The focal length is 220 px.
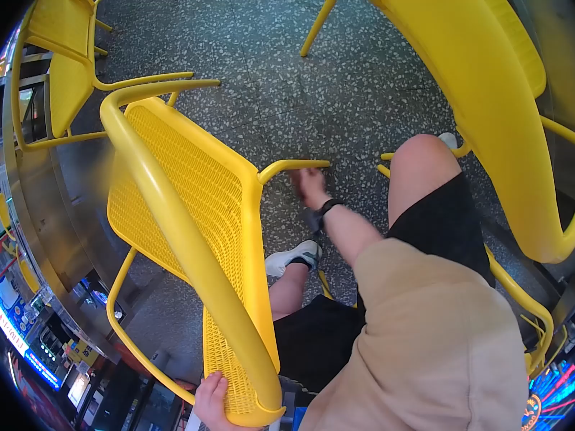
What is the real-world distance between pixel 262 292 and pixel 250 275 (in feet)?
0.121

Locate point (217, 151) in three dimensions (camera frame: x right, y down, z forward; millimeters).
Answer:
(-135, -121, 399)

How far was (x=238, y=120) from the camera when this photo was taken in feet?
2.454

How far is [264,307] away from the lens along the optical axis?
0.854 feet

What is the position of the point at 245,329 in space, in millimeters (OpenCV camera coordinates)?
(-31, 81, 141)

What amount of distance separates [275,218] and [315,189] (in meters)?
0.352

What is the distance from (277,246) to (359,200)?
0.401 metres

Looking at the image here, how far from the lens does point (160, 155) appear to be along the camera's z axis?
418 mm

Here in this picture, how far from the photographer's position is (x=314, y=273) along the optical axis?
1.010 metres

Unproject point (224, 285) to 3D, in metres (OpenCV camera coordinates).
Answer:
(-0.042, 0.046, 0.137)

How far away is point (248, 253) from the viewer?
340 millimetres

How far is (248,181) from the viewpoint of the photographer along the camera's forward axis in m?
0.411

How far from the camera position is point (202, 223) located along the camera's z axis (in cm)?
48.2

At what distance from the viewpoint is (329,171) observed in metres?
0.783

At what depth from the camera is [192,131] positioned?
0.388 metres
